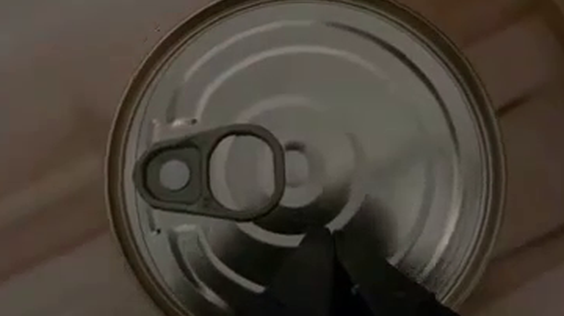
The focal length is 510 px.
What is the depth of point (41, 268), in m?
0.137
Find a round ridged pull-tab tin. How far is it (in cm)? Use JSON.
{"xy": [307, 60], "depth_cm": 12.3}
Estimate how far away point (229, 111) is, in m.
0.123
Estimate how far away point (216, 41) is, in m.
0.124
